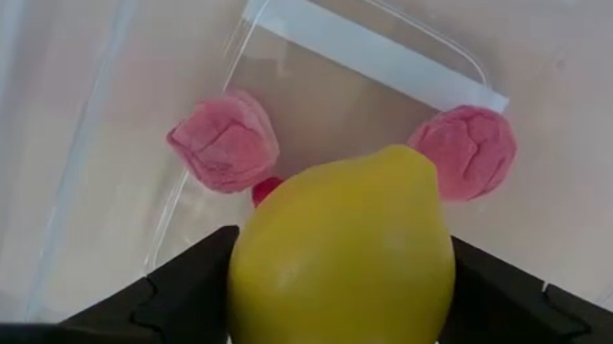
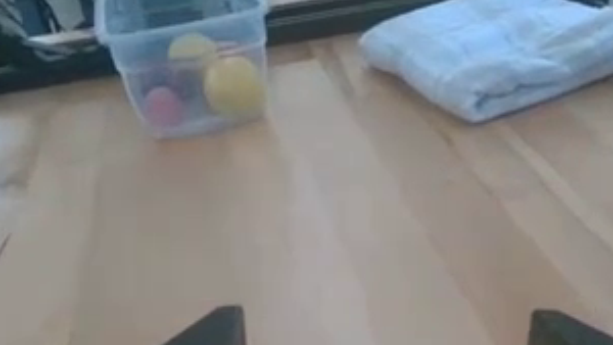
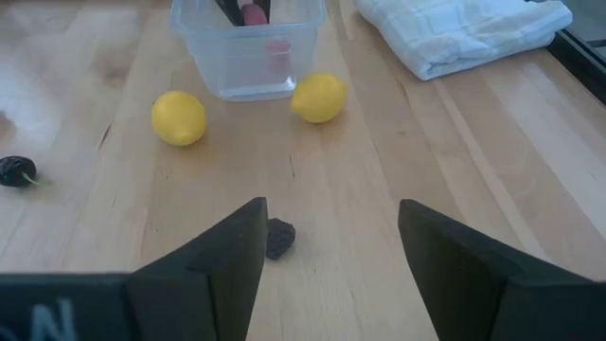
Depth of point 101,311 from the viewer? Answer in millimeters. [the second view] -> 331 millimeters.
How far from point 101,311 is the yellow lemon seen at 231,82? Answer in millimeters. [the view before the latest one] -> 211 millimeters.
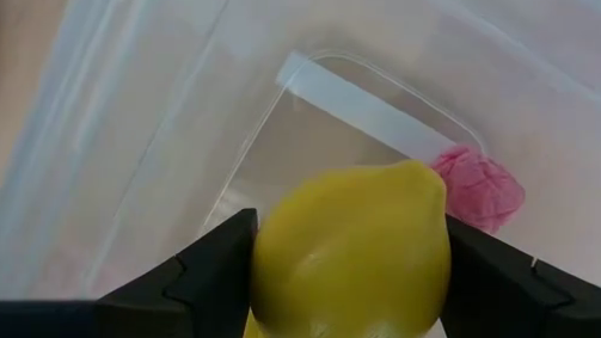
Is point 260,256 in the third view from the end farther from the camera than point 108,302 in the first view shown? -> Yes.
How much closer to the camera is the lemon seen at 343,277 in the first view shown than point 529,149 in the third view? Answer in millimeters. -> 194 millimeters.
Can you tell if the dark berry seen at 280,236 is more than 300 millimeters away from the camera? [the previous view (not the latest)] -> No.
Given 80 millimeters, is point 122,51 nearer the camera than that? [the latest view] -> No.
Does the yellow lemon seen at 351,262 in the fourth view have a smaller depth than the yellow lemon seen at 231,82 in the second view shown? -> Yes.
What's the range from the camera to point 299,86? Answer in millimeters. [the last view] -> 123 millimeters.
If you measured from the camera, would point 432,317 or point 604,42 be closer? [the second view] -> Point 432,317.
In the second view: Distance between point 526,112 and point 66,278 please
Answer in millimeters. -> 318 millimeters.
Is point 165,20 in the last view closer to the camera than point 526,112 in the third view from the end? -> Yes.
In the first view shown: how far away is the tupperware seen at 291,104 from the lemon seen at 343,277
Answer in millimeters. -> 69 millimeters.
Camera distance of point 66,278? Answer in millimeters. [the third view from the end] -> 361 millimeters.
